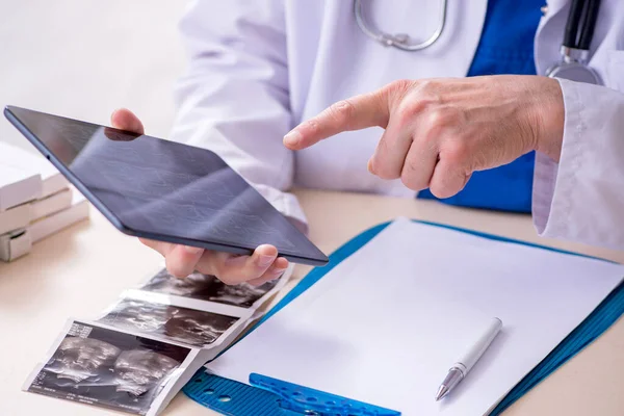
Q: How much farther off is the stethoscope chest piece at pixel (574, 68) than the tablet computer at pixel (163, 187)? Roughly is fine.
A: about 203 millimetres
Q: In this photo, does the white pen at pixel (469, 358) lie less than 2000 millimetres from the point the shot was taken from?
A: yep
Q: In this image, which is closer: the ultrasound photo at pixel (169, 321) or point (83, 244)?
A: the ultrasound photo at pixel (169, 321)
